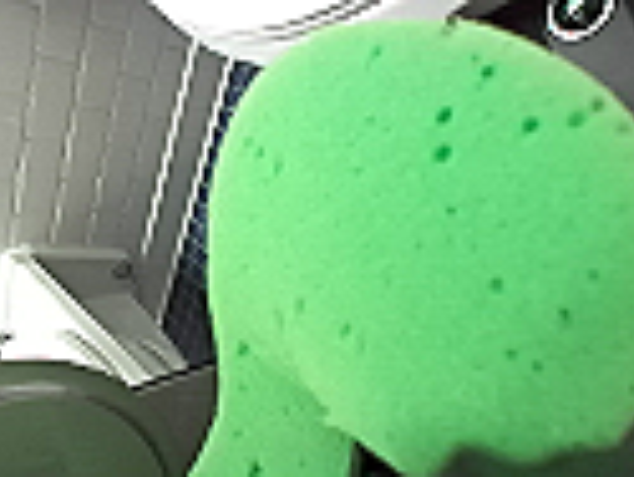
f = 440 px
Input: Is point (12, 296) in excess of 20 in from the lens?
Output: Yes
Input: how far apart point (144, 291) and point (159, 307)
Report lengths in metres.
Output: Around 0.08 m, point to point.
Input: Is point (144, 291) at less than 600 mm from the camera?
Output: No
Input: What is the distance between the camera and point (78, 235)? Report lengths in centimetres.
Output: It's about 117 cm away.
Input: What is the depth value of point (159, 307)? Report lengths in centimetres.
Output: It's roughly 135 cm from the lens.
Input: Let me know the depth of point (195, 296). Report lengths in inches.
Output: Its depth is about 49 in.
